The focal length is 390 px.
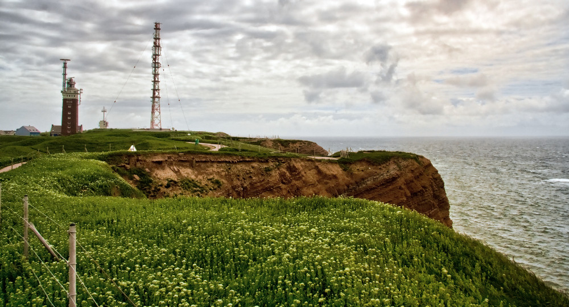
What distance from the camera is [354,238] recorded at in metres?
14.9

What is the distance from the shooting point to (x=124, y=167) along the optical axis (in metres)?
33.8

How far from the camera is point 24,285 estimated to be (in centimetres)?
1034

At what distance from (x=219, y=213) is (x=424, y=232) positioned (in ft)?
30.1

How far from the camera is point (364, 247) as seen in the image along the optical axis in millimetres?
14422

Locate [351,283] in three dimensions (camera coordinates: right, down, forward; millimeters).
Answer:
(1921, 3728, 11156)

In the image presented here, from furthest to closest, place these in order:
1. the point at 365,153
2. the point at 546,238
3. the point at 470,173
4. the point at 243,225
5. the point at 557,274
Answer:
the point at 470,173, the point at 365,153, the point at 546,238, the point at 557,274, the point at 243,225

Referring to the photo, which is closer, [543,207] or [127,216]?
[127,216]

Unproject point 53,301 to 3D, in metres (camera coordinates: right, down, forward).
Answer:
(-5.70, 3.66, 9.59)

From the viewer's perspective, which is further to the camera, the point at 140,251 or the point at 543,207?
the point at 543,207

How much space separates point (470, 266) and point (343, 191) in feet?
83.6

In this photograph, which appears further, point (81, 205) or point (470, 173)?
point (470, 173)

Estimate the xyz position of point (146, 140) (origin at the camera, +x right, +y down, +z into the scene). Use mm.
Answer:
(-17949, -1628, 50500)

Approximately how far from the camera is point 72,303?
6668mm

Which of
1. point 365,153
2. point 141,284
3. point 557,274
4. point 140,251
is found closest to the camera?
point 141,284

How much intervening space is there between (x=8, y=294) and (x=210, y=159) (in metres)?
27.7

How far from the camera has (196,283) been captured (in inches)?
420

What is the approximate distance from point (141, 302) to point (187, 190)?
24.8 meters

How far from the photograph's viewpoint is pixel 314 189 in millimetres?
38438

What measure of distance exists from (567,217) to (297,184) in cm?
2871

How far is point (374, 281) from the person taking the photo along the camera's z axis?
11.1 m

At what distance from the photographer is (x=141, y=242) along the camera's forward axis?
14.0 metres

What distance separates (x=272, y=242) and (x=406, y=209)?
9.77 meters
